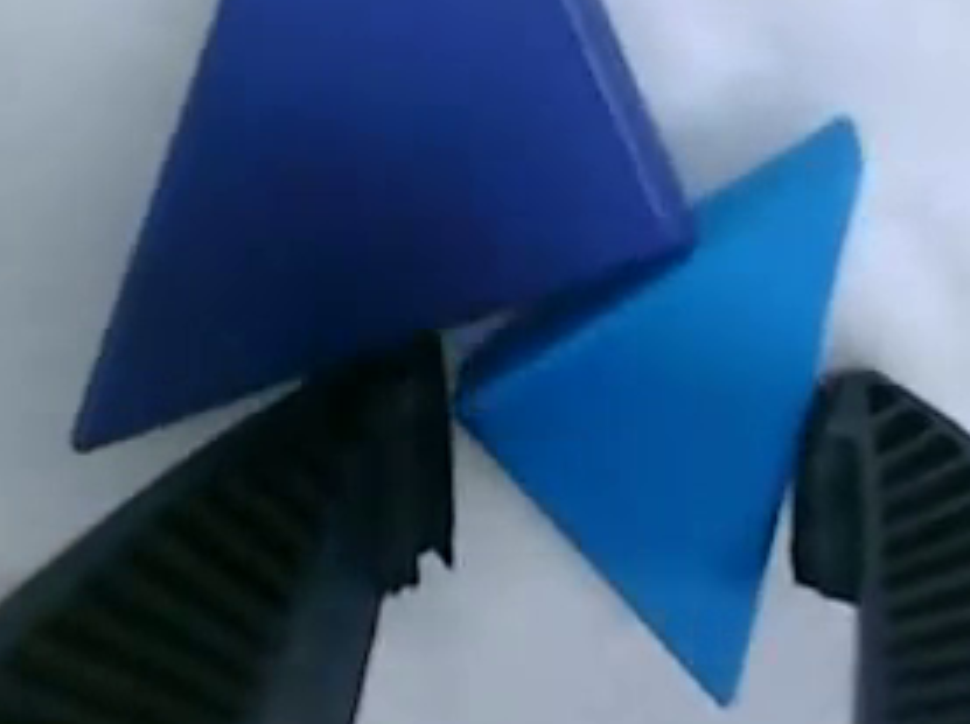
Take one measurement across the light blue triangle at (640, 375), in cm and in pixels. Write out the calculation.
Actual size ≈ 2.4 cm
Edge pixels: (494, 338), (803, 417)
Size in pixels = sqrt((803 - 494)^2 + (417 - 338)^2) = 319 px
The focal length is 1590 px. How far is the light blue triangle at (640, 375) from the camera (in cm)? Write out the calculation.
Distance from the camera = focal length * actual size / size in pixels = 1590 * 2.4 / 319 = 12.0 cm
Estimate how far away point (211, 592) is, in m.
0.097
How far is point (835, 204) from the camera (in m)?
0.115
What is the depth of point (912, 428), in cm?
11.3
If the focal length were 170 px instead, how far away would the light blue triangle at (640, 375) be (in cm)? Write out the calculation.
Distance from the camera = focal length * actual size / size in pixels = 170 * 2.4 / 319 = 1.3 cm
